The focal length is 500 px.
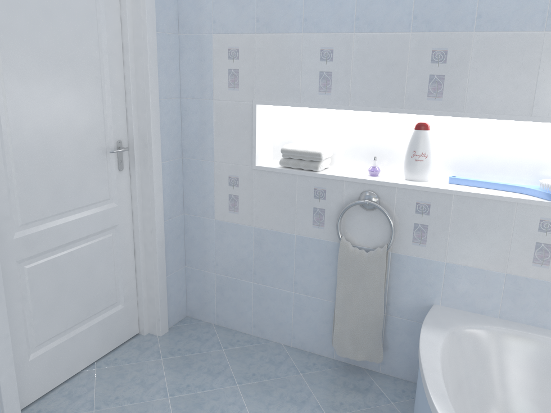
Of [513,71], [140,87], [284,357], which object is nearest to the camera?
[513,71]

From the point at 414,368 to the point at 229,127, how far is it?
5.11 feet

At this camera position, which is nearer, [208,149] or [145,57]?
[145,57]

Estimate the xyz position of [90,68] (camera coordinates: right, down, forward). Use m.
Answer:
(-0.86, -0.64, 2.31)

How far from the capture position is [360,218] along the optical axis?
2.43m

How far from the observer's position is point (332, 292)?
8.52 feet

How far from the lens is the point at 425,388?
69.6 inches

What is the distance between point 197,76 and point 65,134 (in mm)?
773

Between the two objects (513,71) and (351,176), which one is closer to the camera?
(513,71)

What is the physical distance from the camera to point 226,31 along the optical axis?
252 cm

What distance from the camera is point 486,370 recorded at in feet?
7.05

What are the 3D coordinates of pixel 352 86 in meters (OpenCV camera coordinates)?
(0.35, -0.55, 2.29)

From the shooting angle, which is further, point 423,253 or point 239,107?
point 239,107

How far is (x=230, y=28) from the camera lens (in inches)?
98.7

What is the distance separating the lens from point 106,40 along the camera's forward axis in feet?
7.76

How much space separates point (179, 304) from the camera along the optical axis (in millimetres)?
3021

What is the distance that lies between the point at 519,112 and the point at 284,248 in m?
1.29

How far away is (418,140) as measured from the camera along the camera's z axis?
2296mm

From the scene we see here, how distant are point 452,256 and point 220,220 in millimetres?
1255

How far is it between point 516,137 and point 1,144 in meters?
2.16

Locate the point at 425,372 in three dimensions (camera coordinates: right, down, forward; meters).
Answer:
(0.55, 0.61, 1.83)

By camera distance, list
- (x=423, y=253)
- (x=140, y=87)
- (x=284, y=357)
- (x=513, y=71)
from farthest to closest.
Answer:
(x=284, y=357) > (x=140, y=87) > (x=423, y=253) > (x=513, y=71)

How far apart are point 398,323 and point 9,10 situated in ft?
7.15
